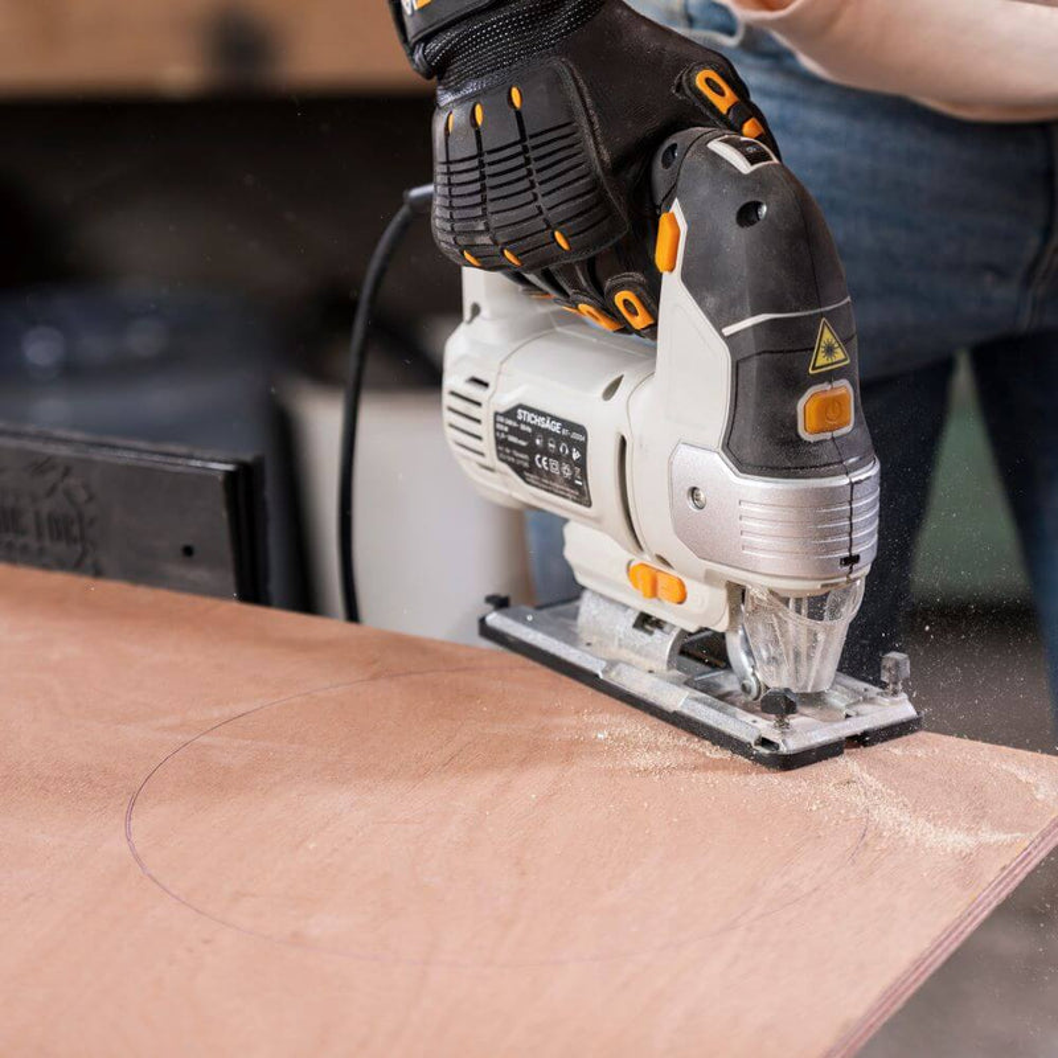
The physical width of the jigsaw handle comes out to 5.8 cm.
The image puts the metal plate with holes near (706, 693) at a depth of 76.8 cm.
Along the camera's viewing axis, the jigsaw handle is 68.6 cm out.
